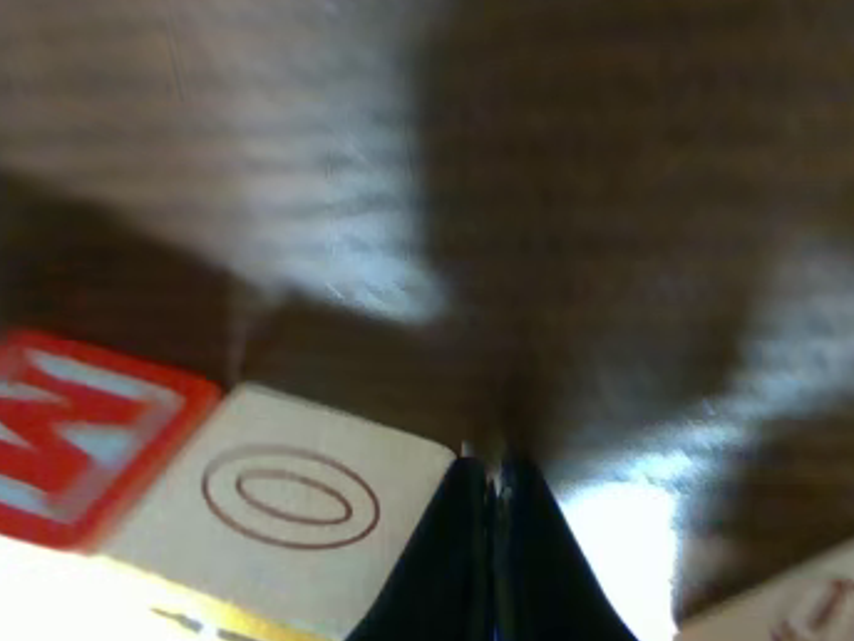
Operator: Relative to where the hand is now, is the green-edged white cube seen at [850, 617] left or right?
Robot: right
